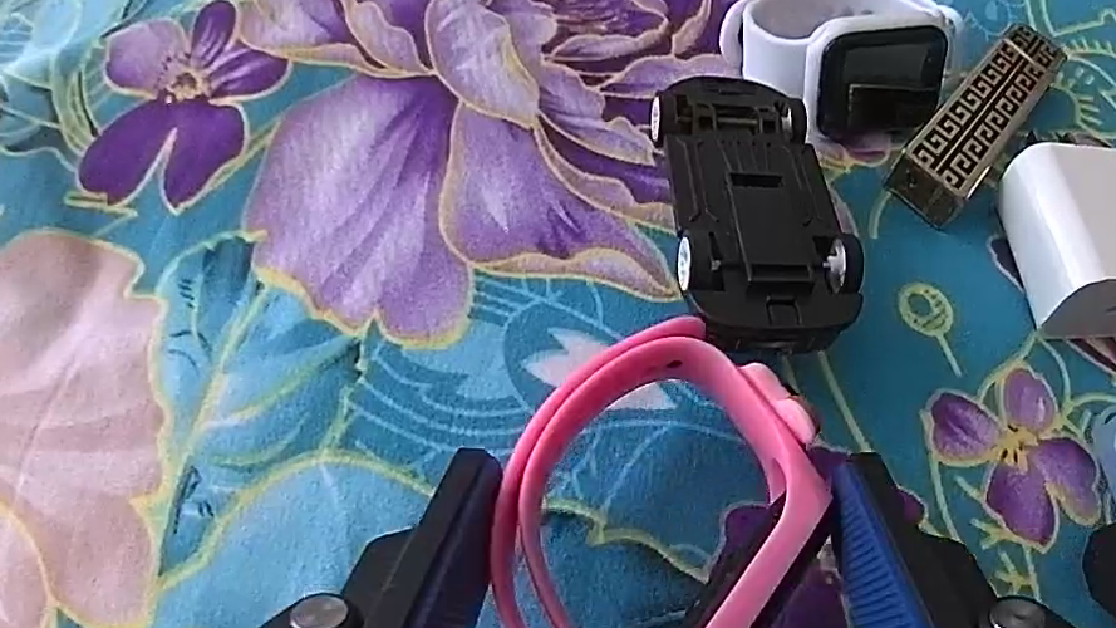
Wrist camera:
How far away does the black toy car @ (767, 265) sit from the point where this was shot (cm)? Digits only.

14.5

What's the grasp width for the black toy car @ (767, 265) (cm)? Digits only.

3.3

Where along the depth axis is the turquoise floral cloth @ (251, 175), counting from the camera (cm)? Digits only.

17.5

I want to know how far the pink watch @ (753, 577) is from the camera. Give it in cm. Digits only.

11.1

